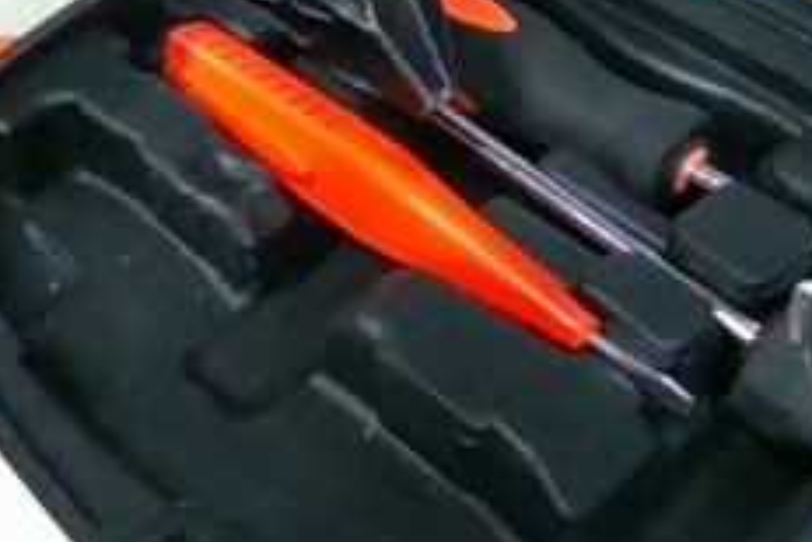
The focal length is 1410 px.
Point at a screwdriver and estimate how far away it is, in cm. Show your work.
Pixel: (316, 145)
Edge pixels: (400, 262), (450, 194)
Size in pixels = √((450 − 400)² + (262 − 194)²) = 84 px
True size ≈ 1.4 cm
Distance from the camera = focal length × true size / size in pixels = 1410 × 1.4 / 84 = 23.5 cm
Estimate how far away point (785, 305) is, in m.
0.209
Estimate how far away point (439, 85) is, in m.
0.244
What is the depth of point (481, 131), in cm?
24.2
